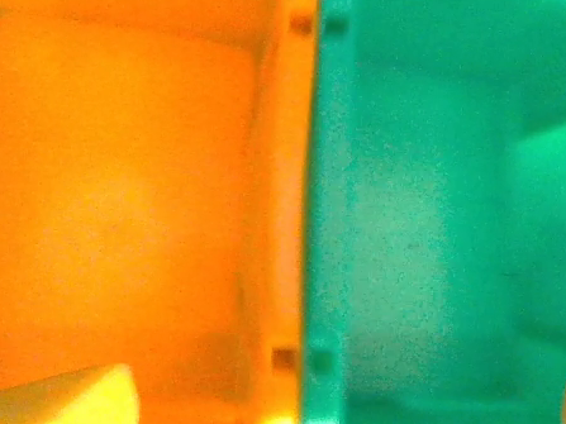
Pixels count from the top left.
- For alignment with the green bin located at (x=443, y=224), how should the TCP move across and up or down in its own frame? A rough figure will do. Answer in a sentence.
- Move the gripper 41 mm to the right and 32 mm down.
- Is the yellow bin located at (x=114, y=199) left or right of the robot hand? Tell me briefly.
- Left.
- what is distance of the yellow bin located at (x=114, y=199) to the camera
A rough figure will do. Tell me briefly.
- Approximately 185 mm.
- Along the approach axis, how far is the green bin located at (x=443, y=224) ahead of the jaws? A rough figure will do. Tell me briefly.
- Approx. 125 mm.
